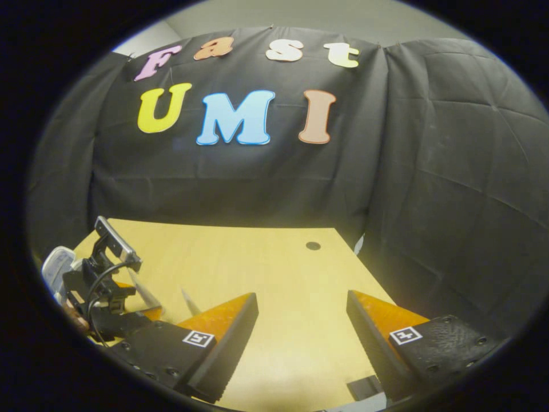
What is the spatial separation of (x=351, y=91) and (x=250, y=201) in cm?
89.0

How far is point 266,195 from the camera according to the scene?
34.09 inches

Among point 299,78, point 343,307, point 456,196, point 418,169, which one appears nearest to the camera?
point 343,307

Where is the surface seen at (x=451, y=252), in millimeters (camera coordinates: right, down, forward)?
(677, 206, 441)

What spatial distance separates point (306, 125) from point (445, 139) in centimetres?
66.3

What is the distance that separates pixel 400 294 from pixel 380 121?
1021mm

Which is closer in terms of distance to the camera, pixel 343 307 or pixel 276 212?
pixel 343 307

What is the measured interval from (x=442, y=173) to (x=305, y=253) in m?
0.67

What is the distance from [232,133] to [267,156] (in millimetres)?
217

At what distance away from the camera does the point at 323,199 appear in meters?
0.89

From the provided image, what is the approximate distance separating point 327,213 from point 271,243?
1.327 feet

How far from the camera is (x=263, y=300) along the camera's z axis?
1.239 feet

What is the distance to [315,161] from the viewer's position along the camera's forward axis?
2.759 ft

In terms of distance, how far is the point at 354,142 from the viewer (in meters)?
0.81

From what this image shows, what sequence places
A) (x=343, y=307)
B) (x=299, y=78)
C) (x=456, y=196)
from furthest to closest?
1. (x=299, y=78)
2. (x=456, y=196)
3. (x=343, y=307)

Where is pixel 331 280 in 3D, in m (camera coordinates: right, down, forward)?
(0.150, 0.230, 0.442)

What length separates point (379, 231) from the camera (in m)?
0.79

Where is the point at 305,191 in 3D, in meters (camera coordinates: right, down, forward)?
(0.148, -0.080, 0.868)

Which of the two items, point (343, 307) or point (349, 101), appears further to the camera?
point (349, 101)

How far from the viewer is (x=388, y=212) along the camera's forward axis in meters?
0.75

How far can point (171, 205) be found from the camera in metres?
0.85

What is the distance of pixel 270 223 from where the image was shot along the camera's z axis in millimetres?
894
